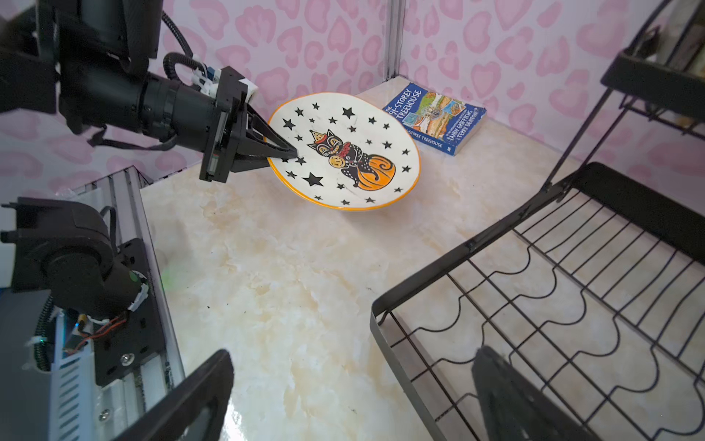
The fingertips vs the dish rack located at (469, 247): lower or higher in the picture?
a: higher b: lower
b

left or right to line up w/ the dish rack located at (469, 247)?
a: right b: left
a

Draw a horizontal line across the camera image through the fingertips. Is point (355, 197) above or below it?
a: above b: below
a

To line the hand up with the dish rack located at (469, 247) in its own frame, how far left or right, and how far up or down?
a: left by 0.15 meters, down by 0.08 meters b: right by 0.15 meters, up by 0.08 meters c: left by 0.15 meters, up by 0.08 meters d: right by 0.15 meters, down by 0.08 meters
d

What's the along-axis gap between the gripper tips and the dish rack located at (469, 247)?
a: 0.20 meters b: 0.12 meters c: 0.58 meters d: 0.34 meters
a

